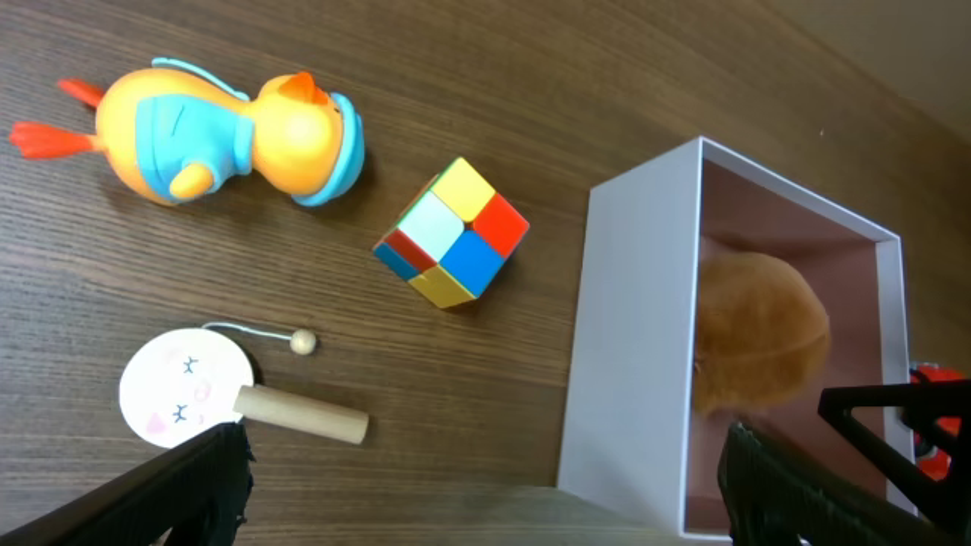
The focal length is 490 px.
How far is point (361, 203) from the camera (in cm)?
26.5
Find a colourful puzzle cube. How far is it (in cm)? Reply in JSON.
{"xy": [452, 240], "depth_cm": 22.9}
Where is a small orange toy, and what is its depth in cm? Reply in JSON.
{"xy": [184, 135], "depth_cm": 18.6}
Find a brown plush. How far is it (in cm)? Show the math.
Pixel: (763, 320)
Edges: (759, 408), (766, 255)
Span in the image = sqrt((766 - 759)**2 + (408 - 255)**2) = 153 px
Real span ~ 9.3 cm
Distance = focal length * real span / span in the image = 490 * 9.3 / 153 = 29.8 cm
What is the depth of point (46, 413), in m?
0.19
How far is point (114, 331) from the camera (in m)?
0.21
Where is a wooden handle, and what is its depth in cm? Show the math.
Pixel: (295, 411)
Edges: (237, 397), (365, 430)
Span in the image = sqrt((365 - 237)**2 + (430 - 397)**2) = 132 px
Real span ~ 5.8 cm
Distance = focal length * real span / span in the image = 490 * 5.8 / 132 = 21.5 cm
